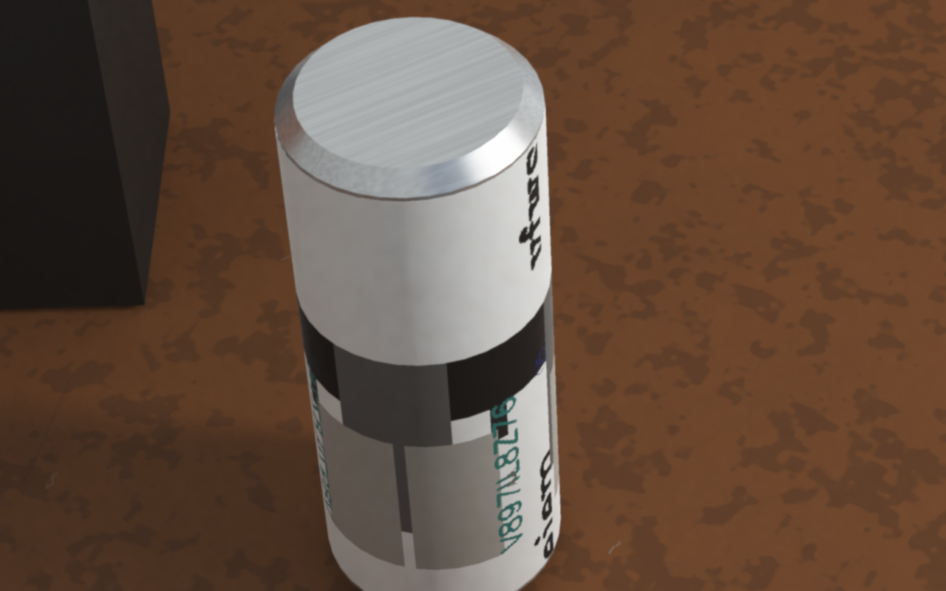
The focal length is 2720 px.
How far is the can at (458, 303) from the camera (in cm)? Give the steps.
Real size ≈ 5.2 cm
Endpoints: (298, 310), (552, 300)
Apparent size = √((552 − 298)² + (310 − 300)²) = 254 px
Distance from the camera = focal length × real size / apparent size = 2720 × 5.2 / 254 = 55.7 cm
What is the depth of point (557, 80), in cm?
73.5
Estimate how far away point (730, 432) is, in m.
0.64
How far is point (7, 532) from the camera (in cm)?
63.0
